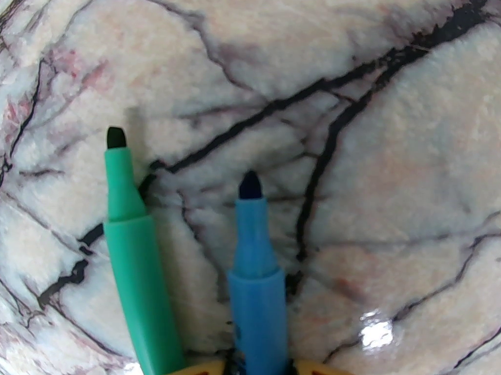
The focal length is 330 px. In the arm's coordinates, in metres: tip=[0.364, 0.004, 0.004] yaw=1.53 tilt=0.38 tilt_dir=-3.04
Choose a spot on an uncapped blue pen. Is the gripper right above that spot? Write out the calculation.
Uncapped blue pen: at (256, 293)
Spot straight below the gripper: (269, 348)
Gap right in the picture ≈ -0.003 m
Gap up in the picture ≈ 0.023 m
Picture right, in the arm's axes = (cos(yaw), sin(yaw)) = (cos(1.53), sin(1.53)) = (0.041, 0.999)
Picture up, in the arm's axes = (-sin(yaw), cos(yaw)) = (-0.999, 0.041)
Move = gap right × picture right + gap up × picture up = -0.003 × (0.041, 0.999) + 0.023 × (-0.999, 0.041) = (-0.023, -0.002) m
Goal = tip + move = (0.364, 0.004) + (-0.023, -0.002) = (0.341, 0.002) m
Length of the move = √((-0.023)² + (-0.002)²) = 0.023 m
Lined up (within 0.02 m)? 0.023 ≥ 0.02, so no
